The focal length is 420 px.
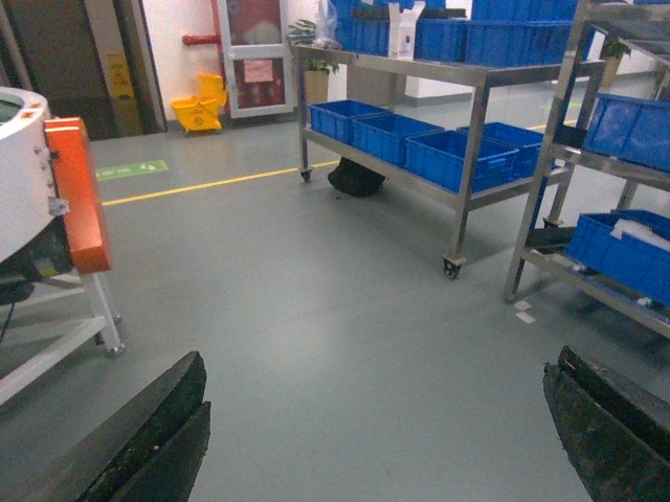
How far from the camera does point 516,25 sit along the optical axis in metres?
1.650

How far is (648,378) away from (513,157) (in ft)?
3.317

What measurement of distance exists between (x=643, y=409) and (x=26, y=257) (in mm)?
1369

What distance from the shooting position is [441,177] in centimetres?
189.8

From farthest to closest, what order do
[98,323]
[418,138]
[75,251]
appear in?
[418,138] → [98,323] → [75,251]

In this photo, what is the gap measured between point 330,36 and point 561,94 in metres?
1.571

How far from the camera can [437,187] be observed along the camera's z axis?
1898 mm

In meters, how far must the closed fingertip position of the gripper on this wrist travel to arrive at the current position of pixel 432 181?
1.936

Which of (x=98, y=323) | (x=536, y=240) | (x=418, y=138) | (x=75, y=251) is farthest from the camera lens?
(x=418, y=138)

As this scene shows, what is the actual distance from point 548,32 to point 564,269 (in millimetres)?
938

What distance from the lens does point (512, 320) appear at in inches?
67.09

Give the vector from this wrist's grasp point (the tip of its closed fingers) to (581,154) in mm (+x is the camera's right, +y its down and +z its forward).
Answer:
(756, -372, 1269)

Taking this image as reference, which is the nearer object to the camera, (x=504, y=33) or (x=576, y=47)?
(x=576, y=47)

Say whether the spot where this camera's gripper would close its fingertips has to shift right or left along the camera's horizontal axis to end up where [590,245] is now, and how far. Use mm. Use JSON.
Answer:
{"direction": "right", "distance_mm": 884}

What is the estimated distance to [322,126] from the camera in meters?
2.641

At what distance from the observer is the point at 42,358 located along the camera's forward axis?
4.127 feet

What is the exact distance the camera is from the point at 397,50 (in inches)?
78.25

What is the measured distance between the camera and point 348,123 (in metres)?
2.405

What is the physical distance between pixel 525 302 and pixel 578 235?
0.368m

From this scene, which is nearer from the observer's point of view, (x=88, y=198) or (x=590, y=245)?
(x=88, y=198)

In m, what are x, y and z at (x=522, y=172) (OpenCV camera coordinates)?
(0.834, -0.423, 1.991)

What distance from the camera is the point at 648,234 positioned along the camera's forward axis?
1.400m

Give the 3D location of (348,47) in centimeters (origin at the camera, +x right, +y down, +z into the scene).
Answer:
(1.6, -122.8, 241.8)

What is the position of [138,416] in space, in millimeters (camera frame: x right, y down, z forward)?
(-37, 28, 76)

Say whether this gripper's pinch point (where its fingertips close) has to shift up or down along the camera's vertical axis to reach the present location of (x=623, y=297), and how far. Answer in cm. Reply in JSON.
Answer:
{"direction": "down", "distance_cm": 9.6}

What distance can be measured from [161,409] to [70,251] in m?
1.271

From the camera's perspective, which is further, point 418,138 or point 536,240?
point 418,138
